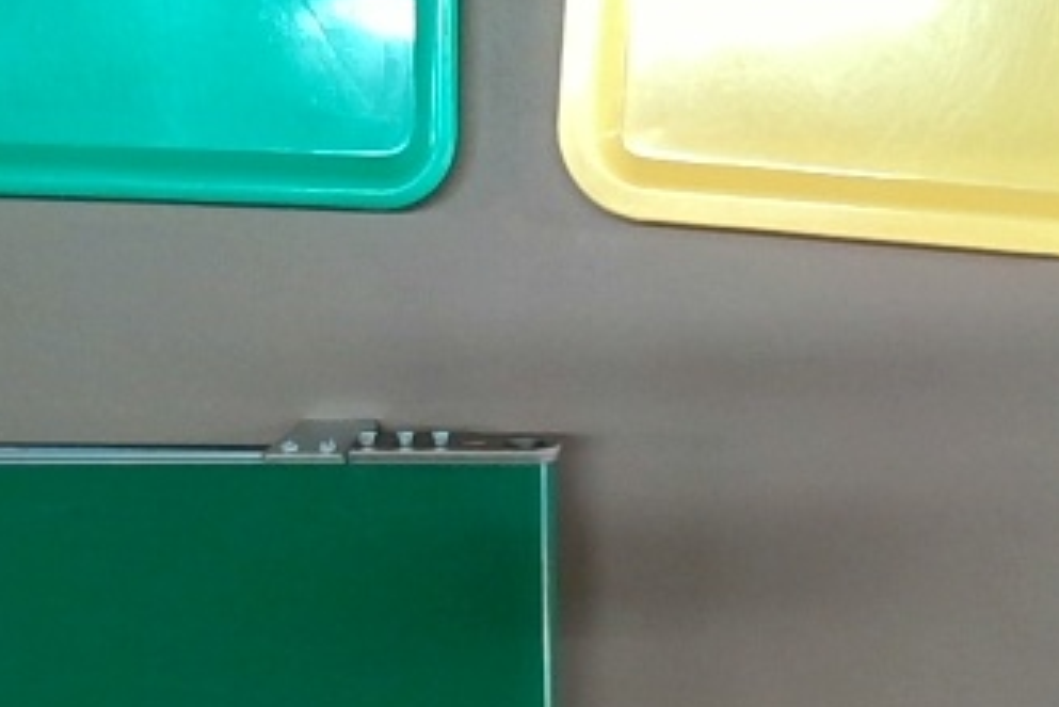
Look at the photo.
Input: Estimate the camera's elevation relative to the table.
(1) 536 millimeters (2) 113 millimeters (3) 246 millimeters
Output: 1
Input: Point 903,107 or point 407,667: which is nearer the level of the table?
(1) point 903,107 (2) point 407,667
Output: 1
